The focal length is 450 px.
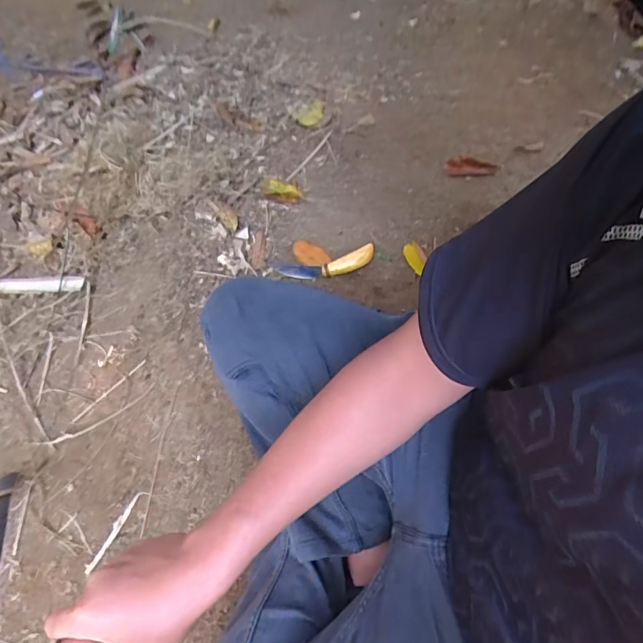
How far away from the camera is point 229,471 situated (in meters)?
0.735

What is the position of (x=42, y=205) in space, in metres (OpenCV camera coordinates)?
(-0.588, -0.246, 0.950)

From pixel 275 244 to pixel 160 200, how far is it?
253 millimetres

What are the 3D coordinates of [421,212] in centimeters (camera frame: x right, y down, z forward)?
(22.4, -24.5, 100.8)

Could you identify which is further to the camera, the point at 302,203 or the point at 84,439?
the point at 302,203

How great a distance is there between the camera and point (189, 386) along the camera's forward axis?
0.816m

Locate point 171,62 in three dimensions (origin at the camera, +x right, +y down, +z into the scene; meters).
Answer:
(-0.409, -0.708, 1.230)

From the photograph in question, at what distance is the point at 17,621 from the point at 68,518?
0.473ft

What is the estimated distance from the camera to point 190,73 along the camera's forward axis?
1.210 m

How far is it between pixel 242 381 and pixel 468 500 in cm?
29.0

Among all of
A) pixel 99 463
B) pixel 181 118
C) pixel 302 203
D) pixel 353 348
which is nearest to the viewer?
pixel 353 348

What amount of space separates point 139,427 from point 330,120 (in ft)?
2.968

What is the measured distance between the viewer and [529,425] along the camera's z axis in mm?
260

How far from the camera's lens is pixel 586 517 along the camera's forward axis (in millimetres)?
217

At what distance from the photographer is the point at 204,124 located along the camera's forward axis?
1.163m

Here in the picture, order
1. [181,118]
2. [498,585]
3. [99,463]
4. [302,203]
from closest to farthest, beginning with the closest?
[498,585] < [99,463] < [302,203] < [181,118]

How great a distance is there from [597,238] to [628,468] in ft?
0.348

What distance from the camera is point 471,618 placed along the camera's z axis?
0.383 meters

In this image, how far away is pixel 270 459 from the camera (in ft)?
1.239

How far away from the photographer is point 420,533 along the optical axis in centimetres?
47.3

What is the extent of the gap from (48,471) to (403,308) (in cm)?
69.2

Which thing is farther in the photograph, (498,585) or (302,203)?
(302,203)

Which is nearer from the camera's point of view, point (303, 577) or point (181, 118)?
point (303, 577)
